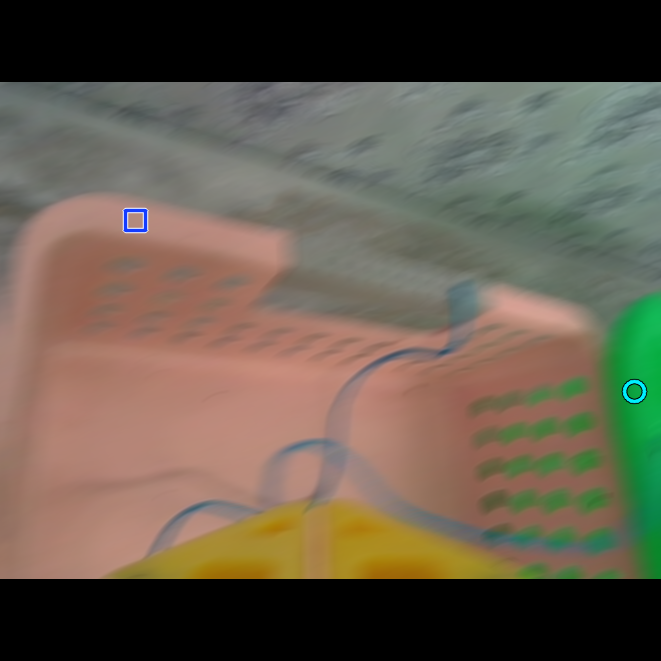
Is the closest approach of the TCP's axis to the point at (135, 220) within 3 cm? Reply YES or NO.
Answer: NO.
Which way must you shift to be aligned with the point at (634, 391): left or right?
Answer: right
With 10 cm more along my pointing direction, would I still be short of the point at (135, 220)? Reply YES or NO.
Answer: NO.
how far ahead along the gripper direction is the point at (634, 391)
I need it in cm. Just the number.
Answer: 9.1
